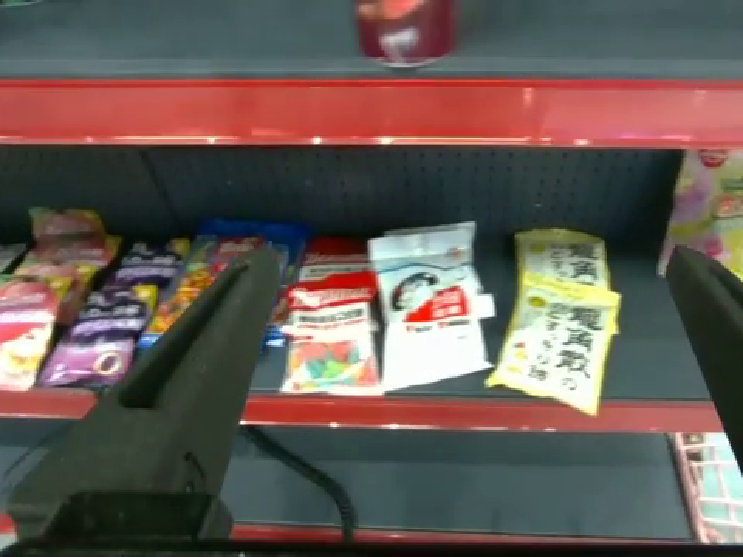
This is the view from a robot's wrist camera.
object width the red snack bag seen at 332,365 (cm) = 11
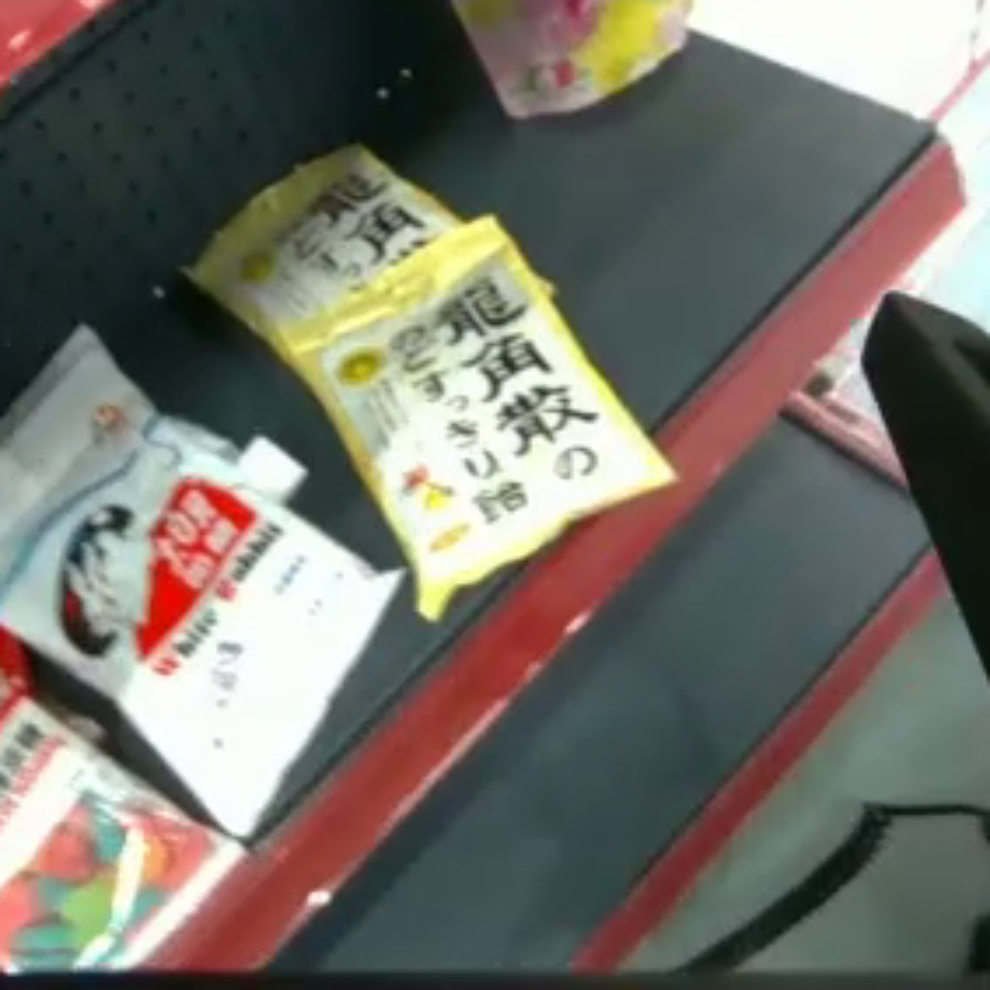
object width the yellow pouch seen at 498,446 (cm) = 12
